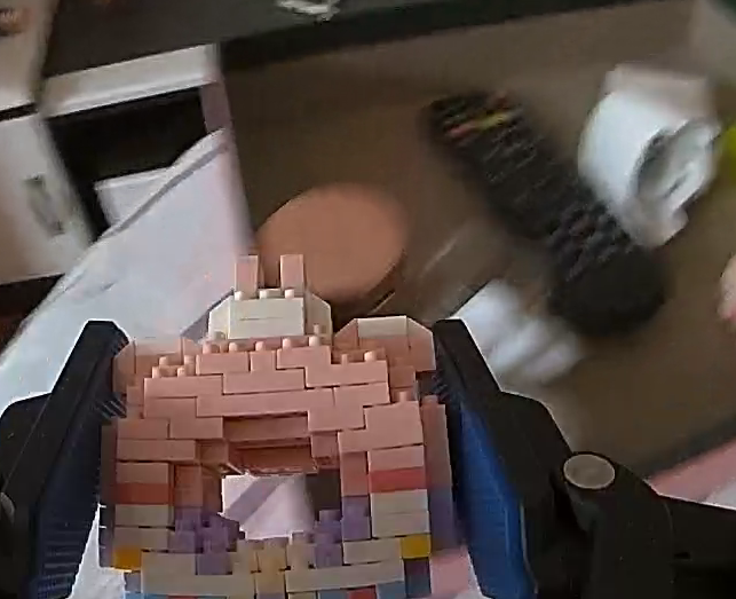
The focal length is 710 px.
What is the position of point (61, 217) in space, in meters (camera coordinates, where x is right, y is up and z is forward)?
(-0.468, 0.116, 1.005)

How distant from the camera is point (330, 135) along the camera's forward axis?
32.4 centimetres

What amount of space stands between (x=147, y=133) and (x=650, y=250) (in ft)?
2.836

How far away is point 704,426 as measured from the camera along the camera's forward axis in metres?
0.226

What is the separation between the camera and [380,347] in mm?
120

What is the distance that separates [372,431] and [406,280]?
5.81 inches

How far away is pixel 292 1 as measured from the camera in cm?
100.2

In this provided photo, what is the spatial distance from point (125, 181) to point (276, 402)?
972 mm

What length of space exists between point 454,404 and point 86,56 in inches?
39.70

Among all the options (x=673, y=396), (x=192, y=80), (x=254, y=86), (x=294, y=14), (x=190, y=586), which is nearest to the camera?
(x=190, y=586)

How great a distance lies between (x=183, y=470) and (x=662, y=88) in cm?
29.5

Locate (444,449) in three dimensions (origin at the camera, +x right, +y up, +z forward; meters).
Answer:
(0.012, -0.023, 0.104)

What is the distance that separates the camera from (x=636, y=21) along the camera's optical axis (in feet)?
1.127

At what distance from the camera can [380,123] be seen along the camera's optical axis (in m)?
0.328

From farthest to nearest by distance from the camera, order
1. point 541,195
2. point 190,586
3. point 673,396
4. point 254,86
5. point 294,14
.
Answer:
1. point 294,14
2. point 254,86
3. point 541,195
4. point 673,396
5. point 190,586

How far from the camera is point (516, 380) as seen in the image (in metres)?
0.202

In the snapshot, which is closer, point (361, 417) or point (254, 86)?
point (361, 417)

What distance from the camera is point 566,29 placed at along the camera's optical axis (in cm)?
33.5

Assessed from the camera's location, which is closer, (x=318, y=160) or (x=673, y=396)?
(x=673, y=396)

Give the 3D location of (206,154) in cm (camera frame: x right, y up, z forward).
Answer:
(-7.8, 7.0, 33.0)

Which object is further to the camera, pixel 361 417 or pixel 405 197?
pixel 405 197

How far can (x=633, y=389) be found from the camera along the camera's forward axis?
23.8 centimetres

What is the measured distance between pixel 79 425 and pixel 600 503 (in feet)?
0.217
